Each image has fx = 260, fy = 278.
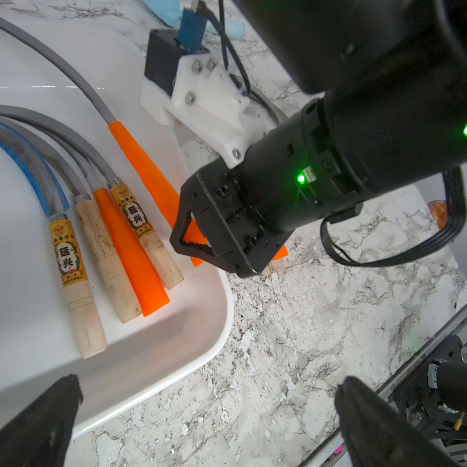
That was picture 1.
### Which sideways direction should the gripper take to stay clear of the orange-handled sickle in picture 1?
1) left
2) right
2)

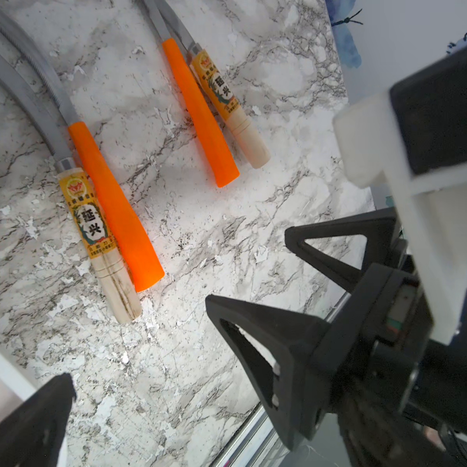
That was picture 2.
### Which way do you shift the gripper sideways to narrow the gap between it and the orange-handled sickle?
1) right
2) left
2)

